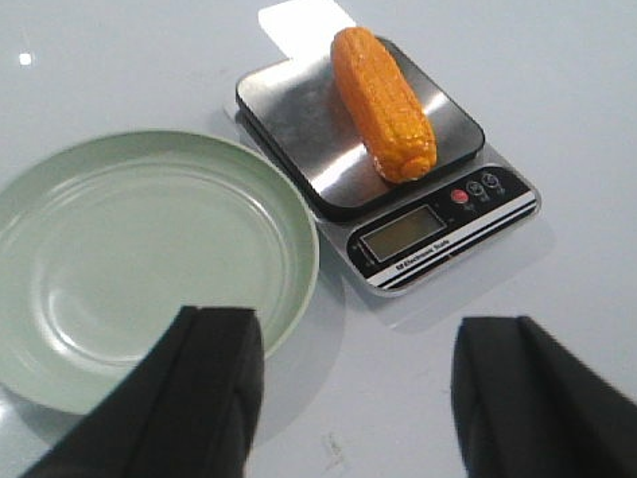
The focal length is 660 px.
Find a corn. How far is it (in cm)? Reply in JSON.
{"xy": [395, 129], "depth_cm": 40.0}
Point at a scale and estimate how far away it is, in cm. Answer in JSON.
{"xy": [395, 232], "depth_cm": 41.6}
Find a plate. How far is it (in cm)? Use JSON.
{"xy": [128, 228], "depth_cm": 41.7}
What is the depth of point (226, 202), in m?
0.437
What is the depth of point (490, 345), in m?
0.104
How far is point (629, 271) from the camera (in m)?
0.450
